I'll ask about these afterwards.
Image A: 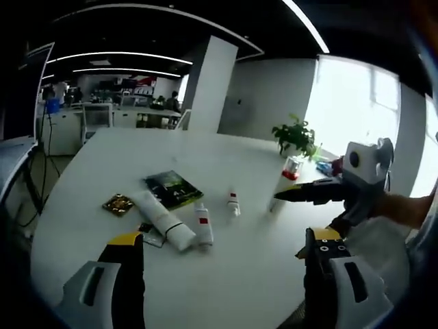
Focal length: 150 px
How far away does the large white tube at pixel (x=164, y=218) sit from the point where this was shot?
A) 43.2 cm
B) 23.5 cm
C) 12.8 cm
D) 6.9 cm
B
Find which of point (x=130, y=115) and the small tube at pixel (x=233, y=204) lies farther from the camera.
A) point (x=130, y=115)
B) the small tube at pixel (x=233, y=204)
A
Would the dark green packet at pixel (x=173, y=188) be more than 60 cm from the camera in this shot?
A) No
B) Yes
A
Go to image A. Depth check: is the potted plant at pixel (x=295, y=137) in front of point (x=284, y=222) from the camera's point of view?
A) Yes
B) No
B
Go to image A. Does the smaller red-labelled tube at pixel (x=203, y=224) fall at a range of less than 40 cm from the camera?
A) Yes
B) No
A
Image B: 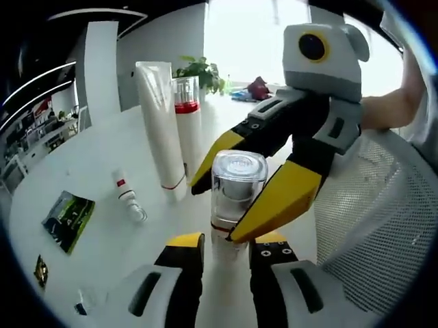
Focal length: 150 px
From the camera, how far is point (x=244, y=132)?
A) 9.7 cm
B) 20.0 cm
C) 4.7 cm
A
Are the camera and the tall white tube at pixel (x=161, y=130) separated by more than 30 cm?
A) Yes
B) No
B
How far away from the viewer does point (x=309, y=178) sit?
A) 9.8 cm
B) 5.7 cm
B
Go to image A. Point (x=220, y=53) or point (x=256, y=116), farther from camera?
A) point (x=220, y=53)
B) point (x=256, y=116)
B
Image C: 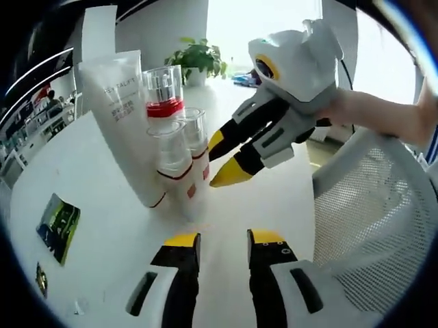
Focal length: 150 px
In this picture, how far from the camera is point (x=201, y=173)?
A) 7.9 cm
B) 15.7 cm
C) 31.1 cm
B
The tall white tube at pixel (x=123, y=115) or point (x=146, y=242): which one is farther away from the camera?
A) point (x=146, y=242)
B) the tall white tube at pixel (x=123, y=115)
A
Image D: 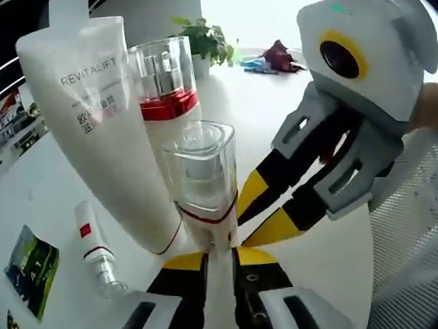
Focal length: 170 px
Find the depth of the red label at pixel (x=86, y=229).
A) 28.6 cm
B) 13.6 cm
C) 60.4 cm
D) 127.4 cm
B
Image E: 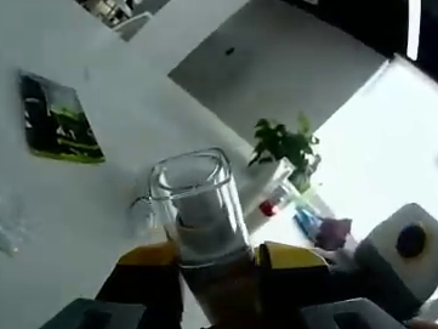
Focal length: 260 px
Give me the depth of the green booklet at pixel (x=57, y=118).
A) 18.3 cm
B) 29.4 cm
B
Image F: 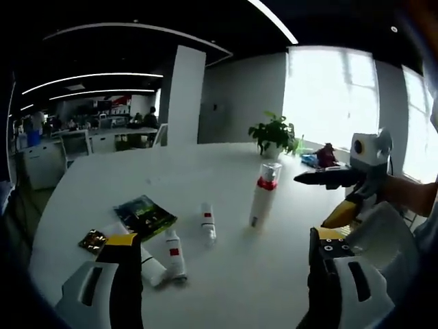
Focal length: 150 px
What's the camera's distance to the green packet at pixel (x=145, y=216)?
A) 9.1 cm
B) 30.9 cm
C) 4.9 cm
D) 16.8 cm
B
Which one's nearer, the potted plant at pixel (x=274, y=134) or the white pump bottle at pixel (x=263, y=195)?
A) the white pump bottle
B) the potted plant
A
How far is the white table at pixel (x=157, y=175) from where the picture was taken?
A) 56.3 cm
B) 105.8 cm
A
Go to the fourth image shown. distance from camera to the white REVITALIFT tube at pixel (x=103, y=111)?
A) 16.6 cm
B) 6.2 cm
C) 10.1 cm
B
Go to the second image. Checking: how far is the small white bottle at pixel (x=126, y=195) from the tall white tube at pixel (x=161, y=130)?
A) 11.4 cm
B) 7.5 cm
A
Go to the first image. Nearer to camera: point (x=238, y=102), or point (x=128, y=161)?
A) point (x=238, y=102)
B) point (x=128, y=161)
B
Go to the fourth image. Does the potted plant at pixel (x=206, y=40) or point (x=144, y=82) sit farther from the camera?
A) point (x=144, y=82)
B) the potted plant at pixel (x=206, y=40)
B
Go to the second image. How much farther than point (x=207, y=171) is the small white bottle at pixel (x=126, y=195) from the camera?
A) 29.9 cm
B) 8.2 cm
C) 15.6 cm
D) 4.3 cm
B
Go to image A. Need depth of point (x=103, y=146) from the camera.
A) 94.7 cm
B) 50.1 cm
B
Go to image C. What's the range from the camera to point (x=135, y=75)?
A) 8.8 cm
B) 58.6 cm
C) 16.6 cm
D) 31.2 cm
A
